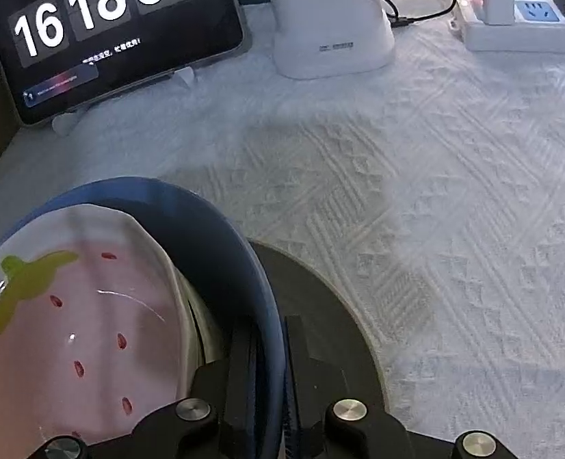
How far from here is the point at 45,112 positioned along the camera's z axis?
357 millimetres

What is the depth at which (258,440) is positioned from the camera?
89mm

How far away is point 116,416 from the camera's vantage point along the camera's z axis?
0.145 meters

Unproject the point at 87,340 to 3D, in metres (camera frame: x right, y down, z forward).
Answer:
(-0.080, 0.047, 0.158)

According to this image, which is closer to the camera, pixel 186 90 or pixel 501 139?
pixel 501 139

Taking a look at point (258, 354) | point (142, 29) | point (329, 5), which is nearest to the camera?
point (258, 354)

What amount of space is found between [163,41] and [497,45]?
0.284 m

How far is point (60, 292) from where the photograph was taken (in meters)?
0.152

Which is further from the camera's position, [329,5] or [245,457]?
[329,5]

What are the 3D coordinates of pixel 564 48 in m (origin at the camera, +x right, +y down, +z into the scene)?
(0.235, -0.146, 0.266)

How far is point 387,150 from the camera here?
0.261 metres

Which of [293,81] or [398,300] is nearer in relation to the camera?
[398,300]

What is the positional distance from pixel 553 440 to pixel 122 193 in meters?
0.218

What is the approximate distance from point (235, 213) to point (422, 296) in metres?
0.124

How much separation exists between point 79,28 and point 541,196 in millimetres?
394

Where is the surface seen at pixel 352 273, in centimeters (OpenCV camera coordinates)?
(3.8, 2.4, 22.3)

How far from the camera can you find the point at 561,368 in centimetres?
16.4

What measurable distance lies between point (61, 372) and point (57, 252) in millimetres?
54

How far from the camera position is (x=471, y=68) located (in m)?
0.285

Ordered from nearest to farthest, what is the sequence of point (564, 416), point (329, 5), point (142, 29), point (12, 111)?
point (564, 416)
point (329, 5)
point (142, 29)
point (12, 111)

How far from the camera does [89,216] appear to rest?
135 millimetres

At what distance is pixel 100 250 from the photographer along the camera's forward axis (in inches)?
5.57

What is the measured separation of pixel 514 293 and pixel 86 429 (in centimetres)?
21.0
